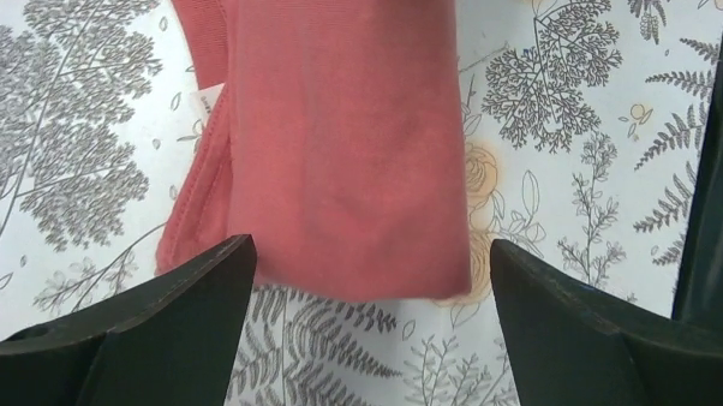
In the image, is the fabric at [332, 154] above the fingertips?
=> yes
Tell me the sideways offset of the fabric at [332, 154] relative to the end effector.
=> 12 mm left
